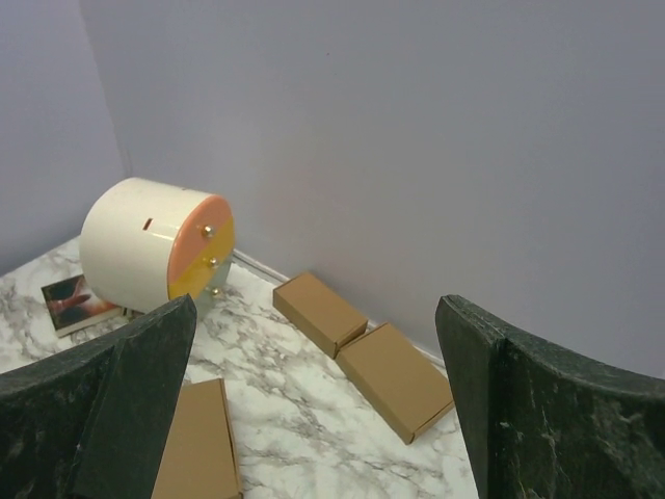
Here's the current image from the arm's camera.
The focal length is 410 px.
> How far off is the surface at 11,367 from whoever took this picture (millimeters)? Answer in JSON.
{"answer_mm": 695}
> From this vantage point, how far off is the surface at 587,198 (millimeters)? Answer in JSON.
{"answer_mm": 540}
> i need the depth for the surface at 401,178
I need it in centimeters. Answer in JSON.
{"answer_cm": 66.7}
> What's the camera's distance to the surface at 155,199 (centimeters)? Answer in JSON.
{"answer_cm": 69.0}
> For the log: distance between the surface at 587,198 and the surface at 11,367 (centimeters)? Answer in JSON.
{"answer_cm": 94.5}
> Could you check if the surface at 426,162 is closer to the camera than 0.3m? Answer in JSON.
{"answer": false}
